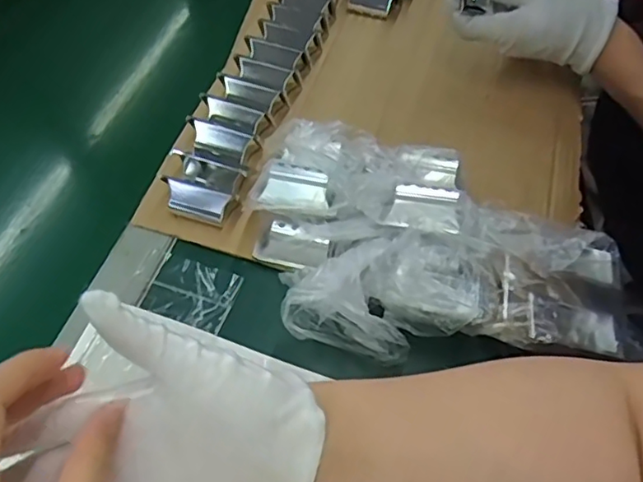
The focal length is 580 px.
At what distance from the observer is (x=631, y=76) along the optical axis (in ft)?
1.772

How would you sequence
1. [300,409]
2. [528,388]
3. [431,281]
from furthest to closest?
[431,281] > [528,388] > [300,409]

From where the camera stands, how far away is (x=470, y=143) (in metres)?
0.543

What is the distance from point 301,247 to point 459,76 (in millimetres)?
283

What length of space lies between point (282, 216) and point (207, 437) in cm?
20.0

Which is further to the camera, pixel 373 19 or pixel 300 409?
pixel 373 19

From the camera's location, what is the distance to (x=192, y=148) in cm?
50.2

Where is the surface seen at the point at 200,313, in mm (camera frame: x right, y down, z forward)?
(-88, 53, 418)

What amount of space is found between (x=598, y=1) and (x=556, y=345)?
326mm

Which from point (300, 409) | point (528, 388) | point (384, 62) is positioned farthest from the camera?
point (384, 62)

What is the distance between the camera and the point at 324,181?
431 millimetres

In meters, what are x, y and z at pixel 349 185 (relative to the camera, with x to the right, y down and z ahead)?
(0.020, -0.041, 0.428)

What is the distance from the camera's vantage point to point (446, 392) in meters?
0.330

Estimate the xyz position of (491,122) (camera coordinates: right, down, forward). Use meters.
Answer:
(0.161, -0.113, 0.557)

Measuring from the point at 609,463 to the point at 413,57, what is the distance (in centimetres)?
44.2

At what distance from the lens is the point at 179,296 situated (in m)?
0.426

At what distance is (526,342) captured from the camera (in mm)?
403

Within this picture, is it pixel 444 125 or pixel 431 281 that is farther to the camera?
pixel 444 125

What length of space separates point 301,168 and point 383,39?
0.892ft

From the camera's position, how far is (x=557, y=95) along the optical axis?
585 mm

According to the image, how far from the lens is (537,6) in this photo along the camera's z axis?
1.742ft

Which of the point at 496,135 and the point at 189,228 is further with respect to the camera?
the point at 496,135

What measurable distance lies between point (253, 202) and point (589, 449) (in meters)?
0.268
